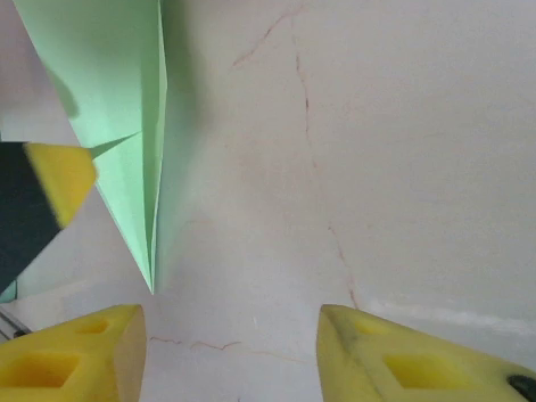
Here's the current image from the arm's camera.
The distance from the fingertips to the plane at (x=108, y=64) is 17.2 centimetres.
